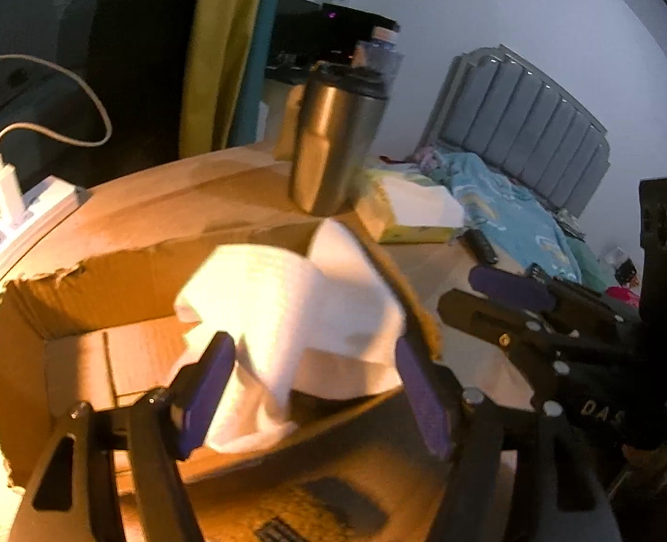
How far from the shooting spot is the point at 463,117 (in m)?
1.604

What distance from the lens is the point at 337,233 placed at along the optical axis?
0.679ft

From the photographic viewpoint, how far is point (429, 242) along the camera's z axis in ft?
1.189

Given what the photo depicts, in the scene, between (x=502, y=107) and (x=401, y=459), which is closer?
(x=401, y=459)

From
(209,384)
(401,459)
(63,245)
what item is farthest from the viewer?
(63,245)

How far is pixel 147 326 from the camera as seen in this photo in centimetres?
18.0

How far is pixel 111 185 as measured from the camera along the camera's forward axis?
10.80 inches

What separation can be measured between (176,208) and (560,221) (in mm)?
2356

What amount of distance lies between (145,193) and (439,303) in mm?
326

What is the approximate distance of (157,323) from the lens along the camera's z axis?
18.4cm

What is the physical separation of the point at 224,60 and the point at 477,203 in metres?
1.109

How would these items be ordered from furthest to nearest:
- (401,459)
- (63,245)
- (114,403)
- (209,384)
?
(63,245) > (401,459) > (114,403) > (209,384)

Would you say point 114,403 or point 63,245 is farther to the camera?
point 63,245

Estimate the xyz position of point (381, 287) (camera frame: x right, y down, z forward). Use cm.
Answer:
(3.0, 1.0, 17.9)

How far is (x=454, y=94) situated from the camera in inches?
59.68

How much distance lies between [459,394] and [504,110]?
2102 millimetres

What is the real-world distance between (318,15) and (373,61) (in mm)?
1339

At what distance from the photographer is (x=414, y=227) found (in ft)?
1.042

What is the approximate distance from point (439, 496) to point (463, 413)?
0.507 ft

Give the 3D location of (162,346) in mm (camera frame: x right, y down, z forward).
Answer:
(-120, 54, 175)

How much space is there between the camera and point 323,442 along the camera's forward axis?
0.560 ft

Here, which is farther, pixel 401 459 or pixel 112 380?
pixel 401 459

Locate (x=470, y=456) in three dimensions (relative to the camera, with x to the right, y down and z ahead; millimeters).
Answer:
(34, 44, 54)
